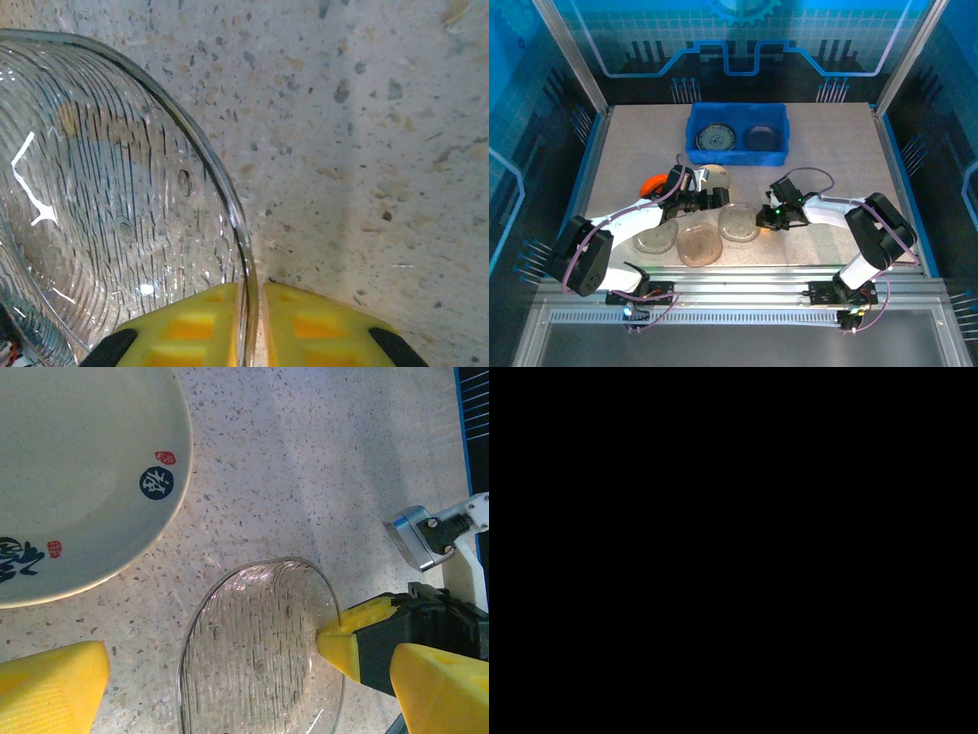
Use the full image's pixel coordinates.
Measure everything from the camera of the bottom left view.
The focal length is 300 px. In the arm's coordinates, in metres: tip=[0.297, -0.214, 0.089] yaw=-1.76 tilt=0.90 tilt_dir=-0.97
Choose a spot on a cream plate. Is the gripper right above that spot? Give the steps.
Cream plate: pixel (76, 481)
Going straight down, the gripper lands at: (148, 630)
Gap right in the picture ≈ -0.038 m
Gap up in the picture ≈ 0.069 m
Picture right, in the arm's axes = (cos(yaw), sin(yaw)) = (cos(-1.76), sin(-1.76)) = (-0.188, -0.982)
Picture up, in the arm's axes = (-sin(yaw), cos(yaw)) = (0.982, -0.188)
Move = gap right × picture right + gap up × picture up = -0.038 × (-0.188, -0.982) + 0.069 × (0.982, -0.188) = (0.075, 0.024) m
New position = tip + move = (0.297, -0.214) + (0.075, 0.024) = (0.372, -0.190) m
Length of the move = √(0.075² + 0.024²) = 0.079 m
Lined up (within 0.02 m)? 0.079 ≥ 0.02, so no
